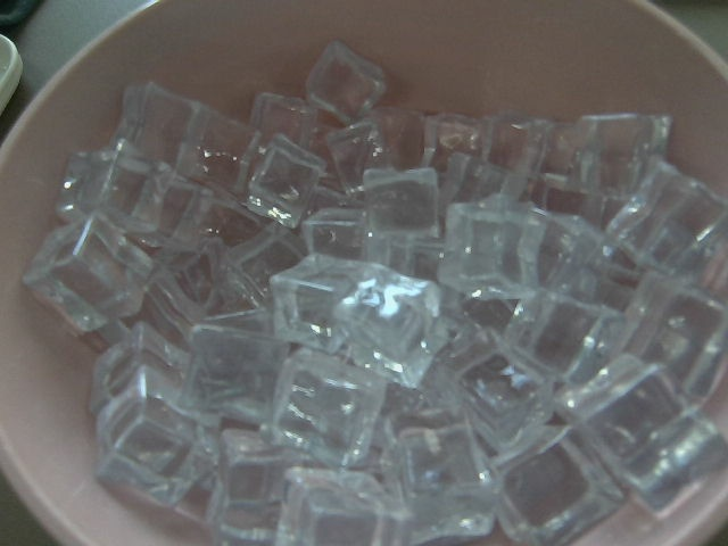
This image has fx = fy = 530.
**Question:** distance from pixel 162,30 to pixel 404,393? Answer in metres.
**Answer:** 0.142 metres

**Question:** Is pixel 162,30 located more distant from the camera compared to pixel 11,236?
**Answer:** yes

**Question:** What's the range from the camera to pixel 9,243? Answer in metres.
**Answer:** 0.143 metres

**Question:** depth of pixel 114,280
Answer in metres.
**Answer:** 0.153 metres

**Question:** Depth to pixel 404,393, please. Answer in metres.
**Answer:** 0.144 metres

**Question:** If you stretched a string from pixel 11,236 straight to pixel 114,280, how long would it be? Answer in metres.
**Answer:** 0.028 metres

